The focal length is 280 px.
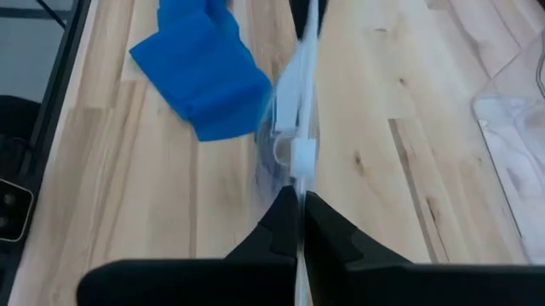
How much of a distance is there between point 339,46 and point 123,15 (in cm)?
26.8

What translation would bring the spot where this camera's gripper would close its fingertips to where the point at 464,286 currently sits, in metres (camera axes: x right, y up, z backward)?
(0.014, 0.001, 0.073)

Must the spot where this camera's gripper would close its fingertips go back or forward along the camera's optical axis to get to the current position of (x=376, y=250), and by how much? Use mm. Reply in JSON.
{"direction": "back", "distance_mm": 46}

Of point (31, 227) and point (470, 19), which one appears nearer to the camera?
point (31, 227)

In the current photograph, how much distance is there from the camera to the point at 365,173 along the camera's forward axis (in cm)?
28.8

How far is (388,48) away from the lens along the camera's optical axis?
1.187ft

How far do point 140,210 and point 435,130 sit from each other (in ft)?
1.072

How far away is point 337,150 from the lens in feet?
0.965

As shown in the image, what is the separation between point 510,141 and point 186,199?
37.5 cm

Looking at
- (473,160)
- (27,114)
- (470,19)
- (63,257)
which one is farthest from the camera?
(470,19)

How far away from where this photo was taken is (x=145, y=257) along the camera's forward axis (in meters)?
0.232

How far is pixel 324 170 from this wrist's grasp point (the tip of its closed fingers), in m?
0.179

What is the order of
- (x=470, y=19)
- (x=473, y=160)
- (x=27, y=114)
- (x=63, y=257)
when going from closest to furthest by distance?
(x=63, y=257), (x=27, y=114), (x=473, y=160), (x=470, y=19)

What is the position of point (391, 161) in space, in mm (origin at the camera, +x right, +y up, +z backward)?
(126, -9, -297)

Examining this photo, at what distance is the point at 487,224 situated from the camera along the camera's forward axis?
28.2 cm

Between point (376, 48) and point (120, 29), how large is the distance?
0.318 m

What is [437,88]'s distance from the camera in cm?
34.5

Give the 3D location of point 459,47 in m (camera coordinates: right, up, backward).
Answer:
(0.257, 0.148, -0.379)

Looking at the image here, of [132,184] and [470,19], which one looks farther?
[470,19]

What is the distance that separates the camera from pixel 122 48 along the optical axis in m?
0.310

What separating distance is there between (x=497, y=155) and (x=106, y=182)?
1.377 ft

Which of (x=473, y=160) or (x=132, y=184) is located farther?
(x=473, y=160)

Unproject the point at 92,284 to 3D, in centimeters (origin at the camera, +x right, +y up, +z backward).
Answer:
(-2.3, -1.7, -3.5)

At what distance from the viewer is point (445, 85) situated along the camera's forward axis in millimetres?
349

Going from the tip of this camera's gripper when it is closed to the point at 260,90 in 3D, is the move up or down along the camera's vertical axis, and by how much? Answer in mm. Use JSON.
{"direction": "up", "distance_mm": 89}

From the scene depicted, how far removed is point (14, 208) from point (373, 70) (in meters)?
0.381

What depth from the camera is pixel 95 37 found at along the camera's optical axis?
0.312 m
